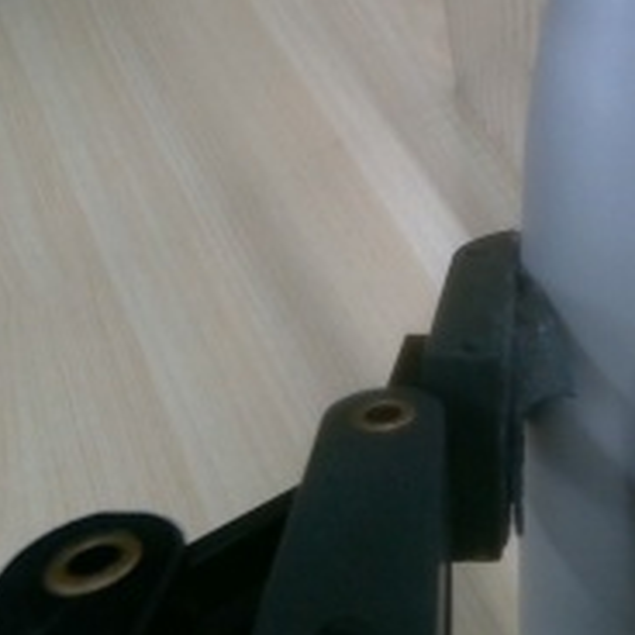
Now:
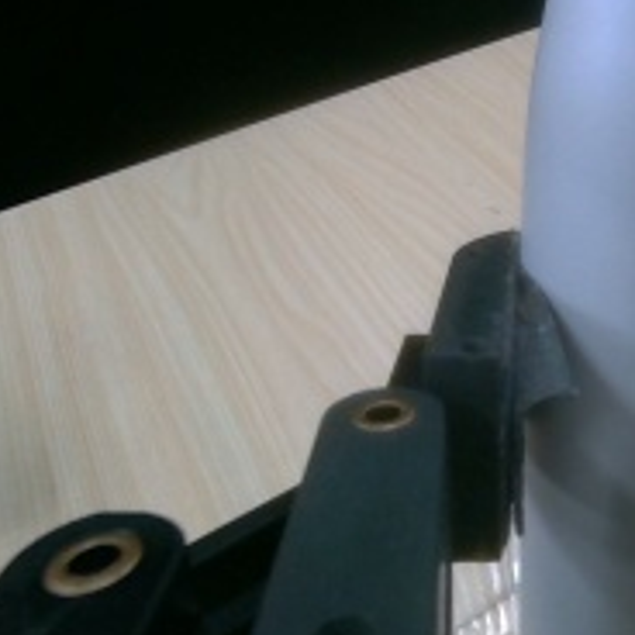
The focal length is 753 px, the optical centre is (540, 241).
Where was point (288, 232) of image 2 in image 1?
out of view
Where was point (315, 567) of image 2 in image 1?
on the gripper
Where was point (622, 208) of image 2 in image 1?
moved
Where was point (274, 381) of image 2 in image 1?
out of view
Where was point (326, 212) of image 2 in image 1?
out of view
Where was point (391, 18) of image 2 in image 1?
out of view
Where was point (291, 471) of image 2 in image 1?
out of view
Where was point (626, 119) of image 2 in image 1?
moved
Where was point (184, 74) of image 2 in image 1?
out of view
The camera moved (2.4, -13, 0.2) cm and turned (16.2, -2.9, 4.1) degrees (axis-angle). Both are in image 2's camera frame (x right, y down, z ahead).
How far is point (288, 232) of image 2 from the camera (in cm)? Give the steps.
In image 1: out of view, so can't triangulate
Depth by eye ≈ 45.3 cm
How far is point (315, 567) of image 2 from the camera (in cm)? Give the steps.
In image 1: it moves with the camera, so can't triangulate
Depth by eye ≈ 5.2 cm
